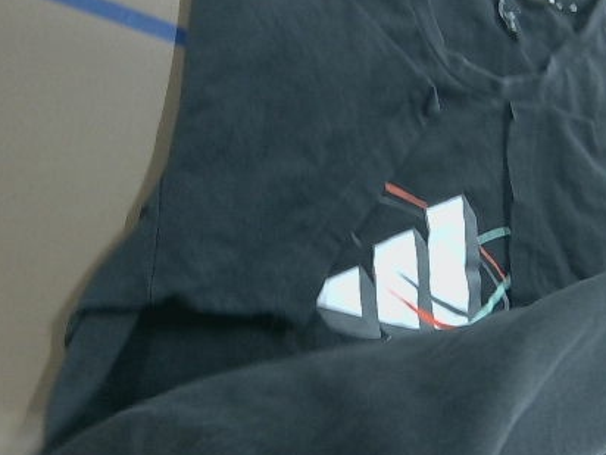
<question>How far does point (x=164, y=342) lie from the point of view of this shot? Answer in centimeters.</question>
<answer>38.8 cm</answer>
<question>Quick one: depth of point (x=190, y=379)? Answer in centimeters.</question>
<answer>39.9 cm</answer>
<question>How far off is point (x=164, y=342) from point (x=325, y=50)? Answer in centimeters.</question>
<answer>19.8 cm</answer>
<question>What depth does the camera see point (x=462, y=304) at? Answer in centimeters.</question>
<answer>50.4 cm</answer>
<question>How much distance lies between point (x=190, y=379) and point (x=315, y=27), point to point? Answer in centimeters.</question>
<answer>22.2 cm</answer>
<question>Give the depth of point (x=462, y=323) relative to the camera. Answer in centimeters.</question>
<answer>50.4 cm</answer>
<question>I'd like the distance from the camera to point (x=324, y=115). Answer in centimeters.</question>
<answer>42.6 cm</answer>
